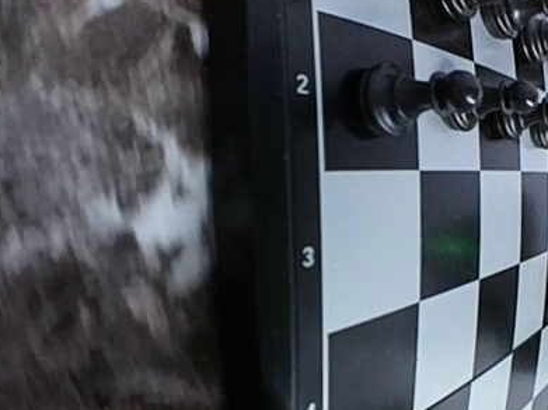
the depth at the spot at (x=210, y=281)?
Looks like 0.094 m.
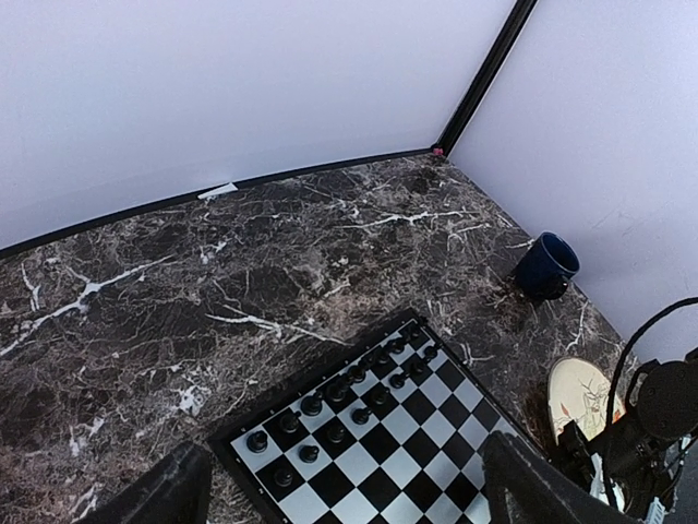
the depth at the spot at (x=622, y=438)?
Looks like 0.241 m.
